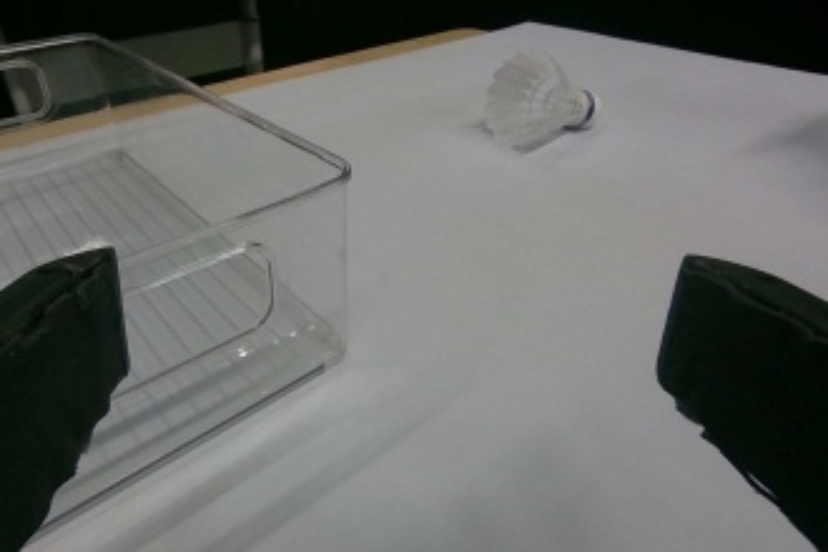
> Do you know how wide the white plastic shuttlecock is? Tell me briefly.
Approximately 6.1 centimeters.
